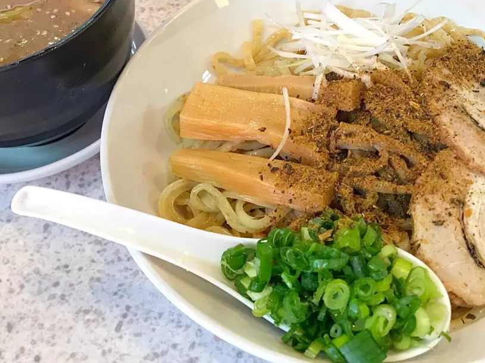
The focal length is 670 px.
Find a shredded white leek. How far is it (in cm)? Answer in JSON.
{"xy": [353, 40], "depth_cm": 30.3}
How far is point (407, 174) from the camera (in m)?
0.260
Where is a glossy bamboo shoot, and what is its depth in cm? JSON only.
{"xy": [259, 177], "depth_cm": 25.7}
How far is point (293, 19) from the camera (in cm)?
32.5
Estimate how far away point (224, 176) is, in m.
0.263
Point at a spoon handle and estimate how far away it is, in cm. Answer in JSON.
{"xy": [127, 227], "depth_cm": 23.5}
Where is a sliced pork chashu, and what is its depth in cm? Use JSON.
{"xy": [450, 234], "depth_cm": 24.7}
